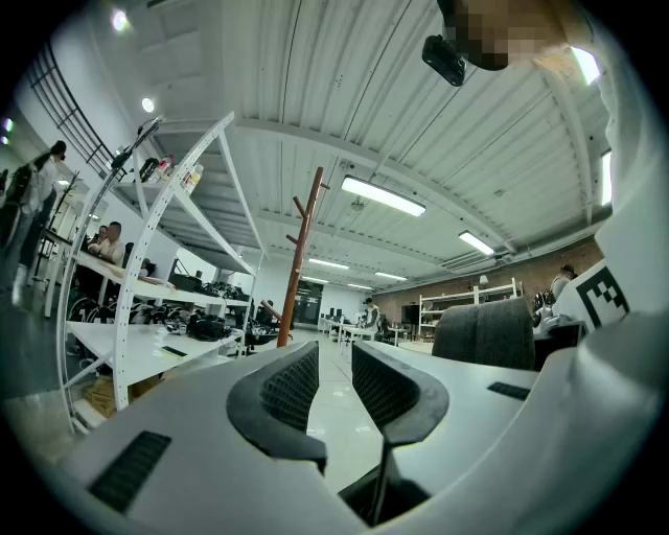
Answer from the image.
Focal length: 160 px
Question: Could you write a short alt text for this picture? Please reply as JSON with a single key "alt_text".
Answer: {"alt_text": "Fisheye view from a gripper with two dark jaws, looking out over a bright workshop with shelving, desks and people."}

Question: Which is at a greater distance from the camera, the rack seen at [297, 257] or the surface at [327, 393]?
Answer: the surface at [327, 393]

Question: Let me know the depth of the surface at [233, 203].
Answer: approx. 1.20 m

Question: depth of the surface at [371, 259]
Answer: approx. 4.76 m

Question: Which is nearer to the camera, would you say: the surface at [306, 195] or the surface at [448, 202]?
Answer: the surface at [448, 202]

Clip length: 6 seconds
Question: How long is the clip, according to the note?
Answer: 6 seconds

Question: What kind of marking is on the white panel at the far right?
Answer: A black and white square marker pattern

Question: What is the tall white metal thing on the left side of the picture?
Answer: A shelving unit

